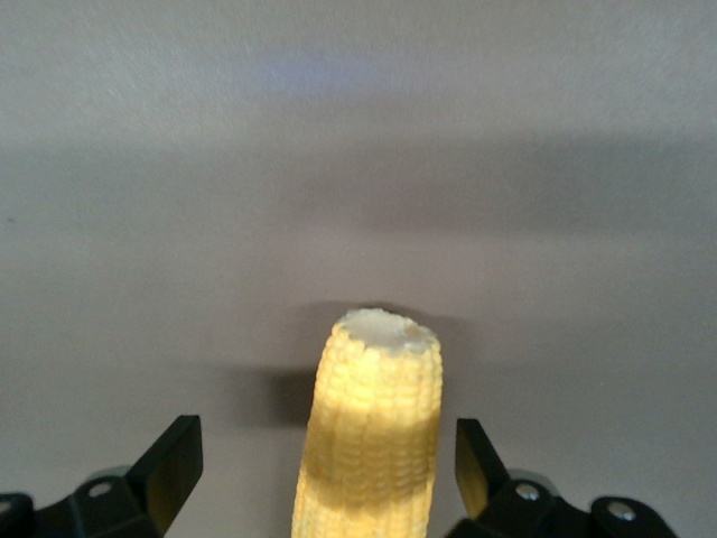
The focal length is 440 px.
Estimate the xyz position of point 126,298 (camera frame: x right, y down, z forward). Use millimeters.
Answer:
(-89, 11, 164)

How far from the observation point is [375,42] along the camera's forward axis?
0.428 ft

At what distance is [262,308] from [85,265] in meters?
0.068

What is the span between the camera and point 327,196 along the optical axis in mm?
146

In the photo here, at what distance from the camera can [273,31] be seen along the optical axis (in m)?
0.131

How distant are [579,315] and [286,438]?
124 millimetres

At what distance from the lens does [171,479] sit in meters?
0.126

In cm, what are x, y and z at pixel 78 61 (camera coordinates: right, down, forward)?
(-9.1, -6.7, 13.8)

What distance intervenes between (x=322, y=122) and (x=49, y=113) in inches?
3.62

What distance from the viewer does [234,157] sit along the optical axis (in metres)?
0.144

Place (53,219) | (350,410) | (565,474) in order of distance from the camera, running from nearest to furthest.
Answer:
(350,410)
(53,219)
(565,474)

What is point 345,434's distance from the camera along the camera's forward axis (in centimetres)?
13.2

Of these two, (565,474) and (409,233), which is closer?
(409,233)

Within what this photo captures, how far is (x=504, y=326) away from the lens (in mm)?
157

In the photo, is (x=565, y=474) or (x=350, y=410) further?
(x=565, y=474)

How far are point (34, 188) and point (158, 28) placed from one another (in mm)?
73

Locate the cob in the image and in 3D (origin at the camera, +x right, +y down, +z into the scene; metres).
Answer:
(375,438), at (0.004, 0.051, 0.130)

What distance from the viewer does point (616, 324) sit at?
154 millimetres
